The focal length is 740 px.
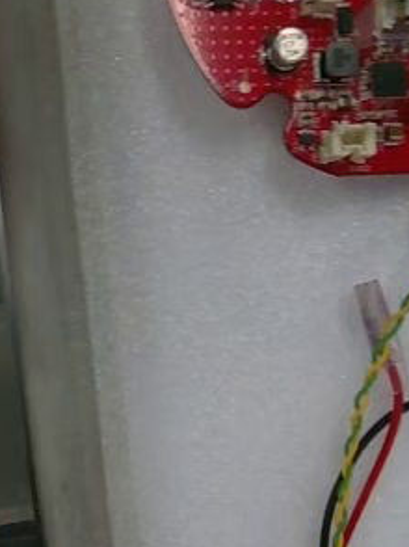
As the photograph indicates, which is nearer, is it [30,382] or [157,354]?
[30,382]

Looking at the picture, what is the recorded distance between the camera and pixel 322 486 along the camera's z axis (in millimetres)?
153

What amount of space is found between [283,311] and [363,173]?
3.1 cm

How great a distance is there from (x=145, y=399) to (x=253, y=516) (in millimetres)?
34

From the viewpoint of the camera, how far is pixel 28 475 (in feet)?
0.415

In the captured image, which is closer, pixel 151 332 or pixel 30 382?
pixel 30 382

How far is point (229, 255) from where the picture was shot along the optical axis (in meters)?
0.154

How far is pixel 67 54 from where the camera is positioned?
154mm

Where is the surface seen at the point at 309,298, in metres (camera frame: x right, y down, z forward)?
(0.021, 0.006, 0.154)

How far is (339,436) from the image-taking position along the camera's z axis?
0.154 meters

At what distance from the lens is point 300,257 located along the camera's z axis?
0.505 ft

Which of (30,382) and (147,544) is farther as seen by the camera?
(147,544)

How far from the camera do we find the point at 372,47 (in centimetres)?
14.4

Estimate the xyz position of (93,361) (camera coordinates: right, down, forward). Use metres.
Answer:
(-0.023, 0.019, 0.154)

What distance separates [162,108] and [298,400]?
0.066 metres

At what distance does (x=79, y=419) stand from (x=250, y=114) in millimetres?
70

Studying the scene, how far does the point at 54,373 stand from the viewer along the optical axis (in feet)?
0.453

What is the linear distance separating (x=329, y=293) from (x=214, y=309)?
2.4 centimetres

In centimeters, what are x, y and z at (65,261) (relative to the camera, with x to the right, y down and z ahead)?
(-2.8, -0.2, 14.8)

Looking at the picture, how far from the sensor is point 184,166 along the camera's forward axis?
6.07 inches
